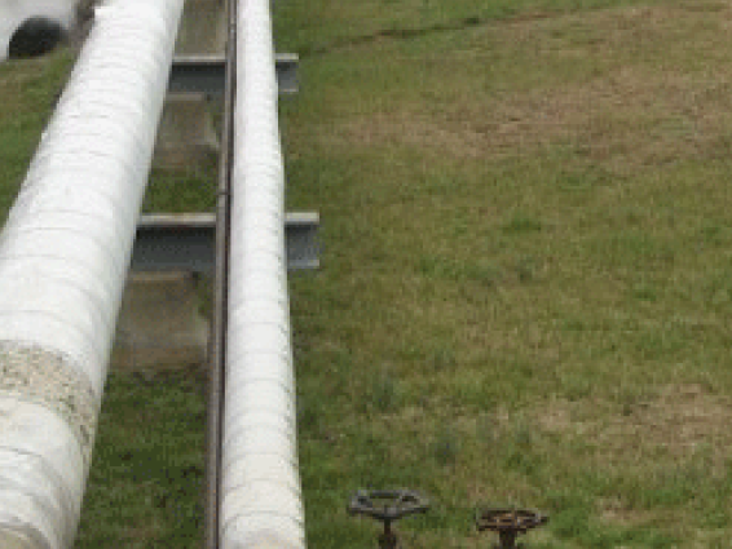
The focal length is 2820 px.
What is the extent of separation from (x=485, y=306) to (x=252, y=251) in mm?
2669

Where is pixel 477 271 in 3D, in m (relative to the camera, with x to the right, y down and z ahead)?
(0.40, -0.01, 10.25)

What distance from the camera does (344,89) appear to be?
14.6 m

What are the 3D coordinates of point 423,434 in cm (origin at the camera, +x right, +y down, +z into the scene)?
(17, 47, 831)

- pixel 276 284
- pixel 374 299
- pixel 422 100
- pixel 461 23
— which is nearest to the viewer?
pixel 276 284

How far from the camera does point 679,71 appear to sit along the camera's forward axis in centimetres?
1396

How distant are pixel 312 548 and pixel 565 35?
8.67m

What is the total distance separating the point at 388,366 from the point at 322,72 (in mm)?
6444

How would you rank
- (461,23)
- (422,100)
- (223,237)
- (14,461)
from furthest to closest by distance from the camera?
(461,23) > (422,100) > (223,237) > (14,461)

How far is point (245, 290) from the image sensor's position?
676 cm

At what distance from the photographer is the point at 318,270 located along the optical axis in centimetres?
1055

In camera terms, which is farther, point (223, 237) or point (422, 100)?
point (422, 100)

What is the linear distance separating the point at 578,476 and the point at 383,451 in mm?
631

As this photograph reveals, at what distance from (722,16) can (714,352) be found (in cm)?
684

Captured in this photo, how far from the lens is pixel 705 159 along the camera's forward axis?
39.2 ft

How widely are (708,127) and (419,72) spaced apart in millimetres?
2733

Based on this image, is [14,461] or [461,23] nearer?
[14,461]

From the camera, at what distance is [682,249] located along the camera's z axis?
10.4 metres

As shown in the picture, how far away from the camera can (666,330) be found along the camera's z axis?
932 cm

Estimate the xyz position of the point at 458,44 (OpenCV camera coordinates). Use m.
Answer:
(0.52, -1.30, 15.90)

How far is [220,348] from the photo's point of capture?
6.66 m

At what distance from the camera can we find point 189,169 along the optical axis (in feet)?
39.3
